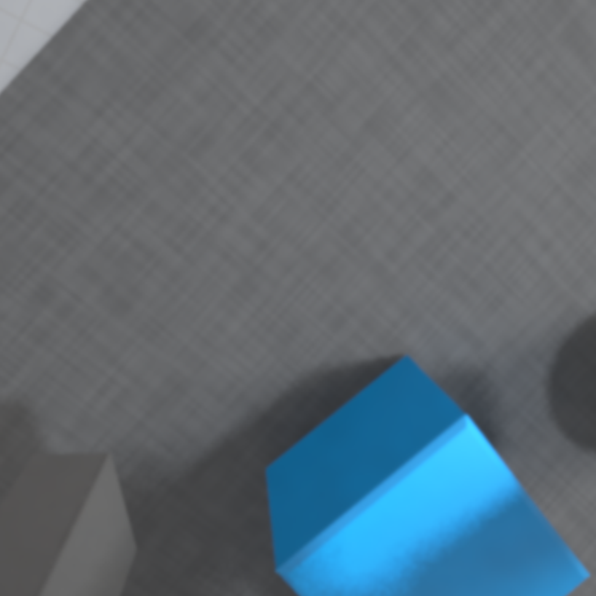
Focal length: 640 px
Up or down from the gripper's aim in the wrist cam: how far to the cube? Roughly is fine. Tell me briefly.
Target offset 1 centimeter down.

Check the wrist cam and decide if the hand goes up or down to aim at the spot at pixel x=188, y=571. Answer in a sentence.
The gripper should go down.

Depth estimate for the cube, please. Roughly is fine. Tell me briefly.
Depth: 12 centimeters.

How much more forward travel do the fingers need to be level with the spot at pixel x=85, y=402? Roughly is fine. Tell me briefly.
Close to 3 centimeters.

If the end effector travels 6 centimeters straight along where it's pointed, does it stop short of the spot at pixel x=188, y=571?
No

